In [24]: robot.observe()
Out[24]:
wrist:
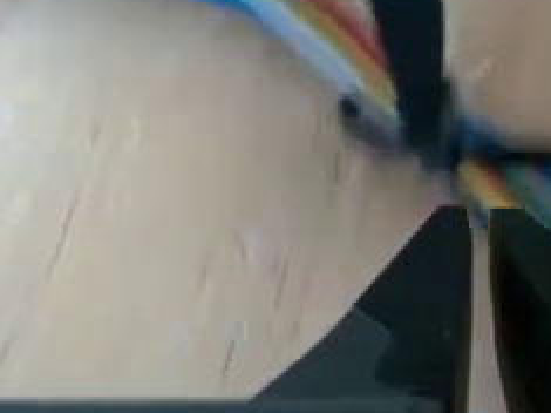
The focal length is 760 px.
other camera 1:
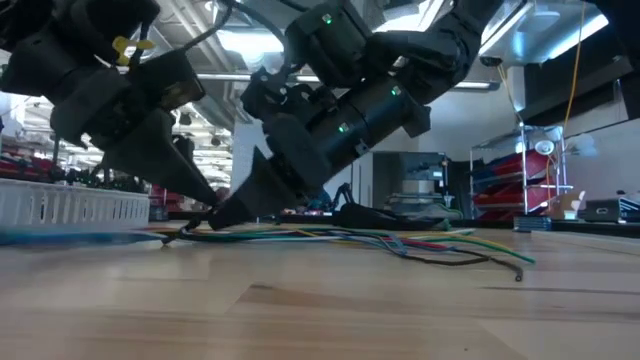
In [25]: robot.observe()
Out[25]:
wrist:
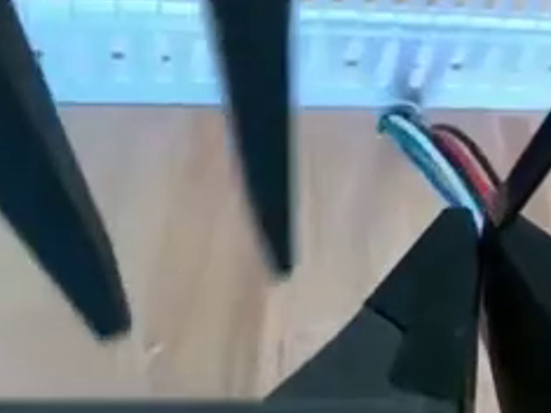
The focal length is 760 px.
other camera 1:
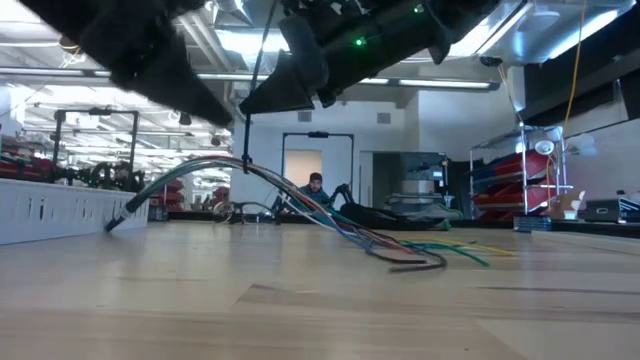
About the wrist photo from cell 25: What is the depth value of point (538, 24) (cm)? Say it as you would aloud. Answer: Twenty-eight centimetres
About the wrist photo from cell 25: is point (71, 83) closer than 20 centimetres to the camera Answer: No
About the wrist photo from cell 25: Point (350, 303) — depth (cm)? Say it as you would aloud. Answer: Twenty-six centimetres
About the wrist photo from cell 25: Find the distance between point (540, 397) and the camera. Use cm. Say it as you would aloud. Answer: Seven centimetres
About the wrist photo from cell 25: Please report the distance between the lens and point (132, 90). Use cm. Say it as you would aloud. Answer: Thirty centimetres
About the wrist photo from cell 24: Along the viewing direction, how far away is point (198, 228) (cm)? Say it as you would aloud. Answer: Fourteen centimetres
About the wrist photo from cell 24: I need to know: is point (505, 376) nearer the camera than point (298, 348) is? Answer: Yes
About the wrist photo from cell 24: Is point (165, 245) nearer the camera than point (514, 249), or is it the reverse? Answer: Point (514, 249)
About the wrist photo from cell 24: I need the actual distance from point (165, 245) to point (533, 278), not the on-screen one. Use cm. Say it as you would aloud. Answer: Seven centimetres
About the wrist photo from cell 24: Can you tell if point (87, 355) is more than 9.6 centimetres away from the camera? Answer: Yes
